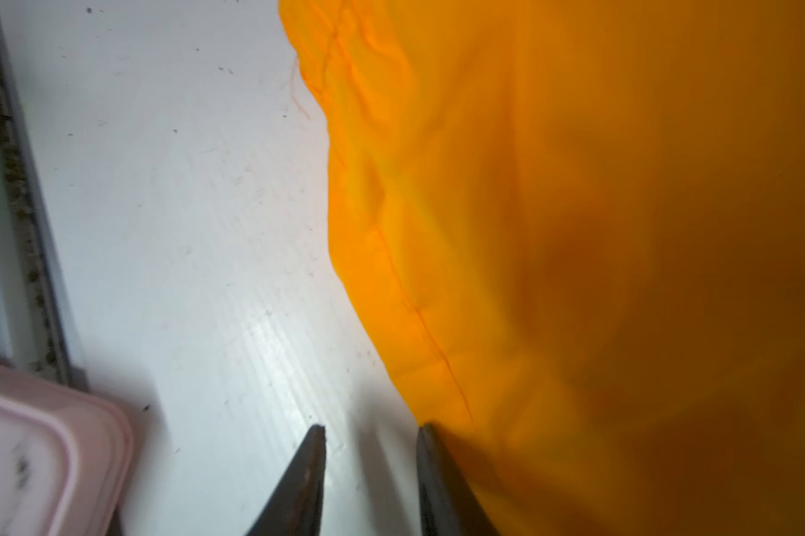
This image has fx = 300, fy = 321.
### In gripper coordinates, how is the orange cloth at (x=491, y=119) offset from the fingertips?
Shift 1.5 inches to the right, 3.3 inches up and 1.5 inches forward.

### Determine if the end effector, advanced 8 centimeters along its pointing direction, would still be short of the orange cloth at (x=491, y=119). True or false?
false

